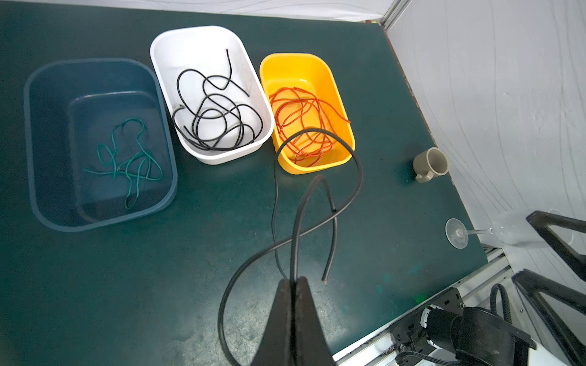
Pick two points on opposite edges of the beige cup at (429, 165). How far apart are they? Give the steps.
Physical span ≈ 6.2 cm
Edges: (424, 151), (434, 177)
Span in the image = √((434 - 424)² + (177 - 151)²) = 28 px
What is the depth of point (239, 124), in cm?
41.1
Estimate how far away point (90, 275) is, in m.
0.298
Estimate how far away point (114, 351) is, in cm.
28.3
